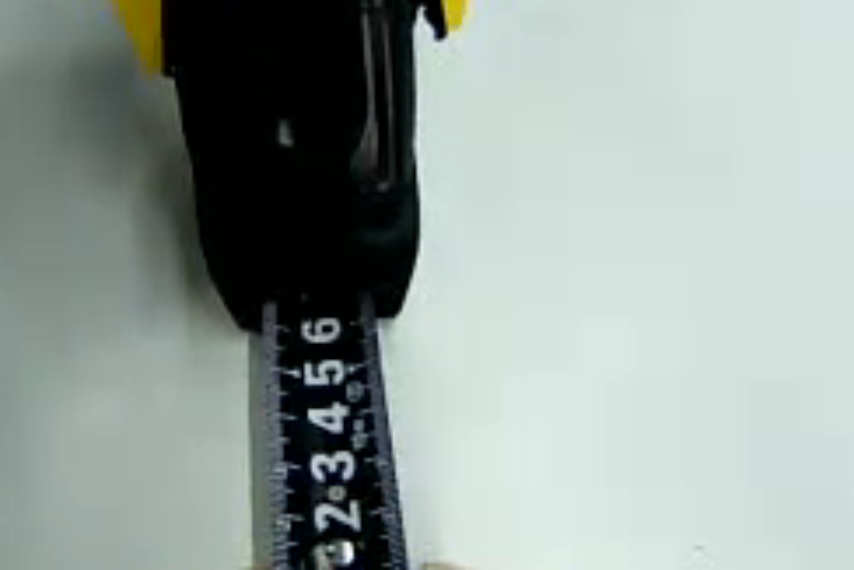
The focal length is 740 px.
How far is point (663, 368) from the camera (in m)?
0.149
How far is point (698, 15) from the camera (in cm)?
23.6
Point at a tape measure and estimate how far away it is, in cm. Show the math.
Pixel: (330, 452)
Opposite edges: (266, 479), (392, 469)
Apparent size = √((392 − 266)² + (479 − 469)²) = 126 px
Actual size ≈ 2.3 cm
Depth = focal length × actual size / apparent size = 740 × 2.3 / 126 = 13.5 cm
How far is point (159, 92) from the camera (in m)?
0.219
